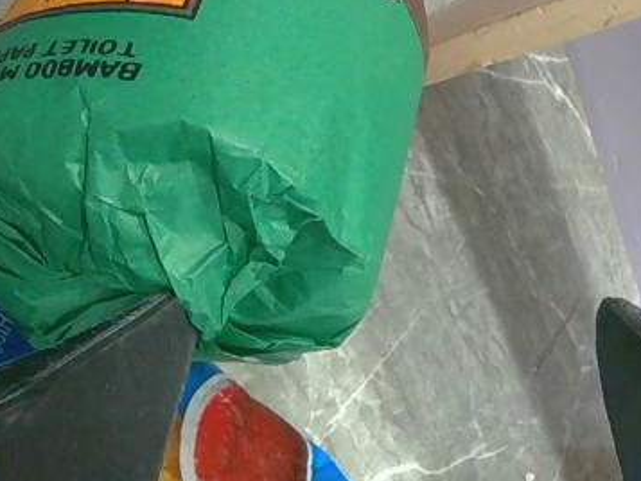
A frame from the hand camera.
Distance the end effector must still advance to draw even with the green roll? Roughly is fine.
17 mm.
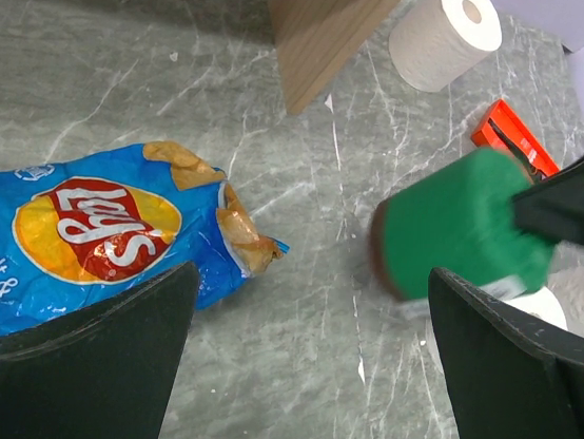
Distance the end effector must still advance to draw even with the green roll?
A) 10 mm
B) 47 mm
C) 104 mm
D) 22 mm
C)
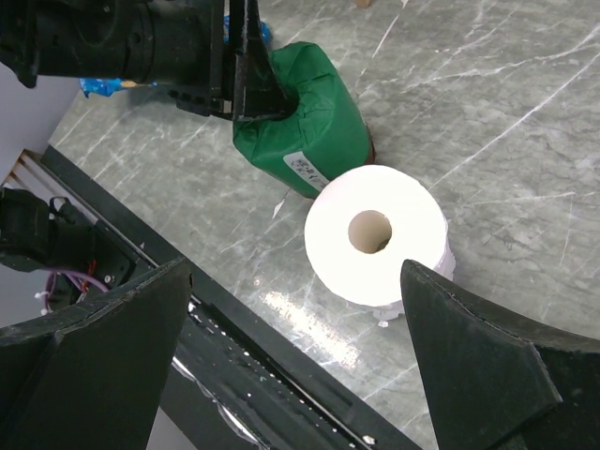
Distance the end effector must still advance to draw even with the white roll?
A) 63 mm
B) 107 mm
B)
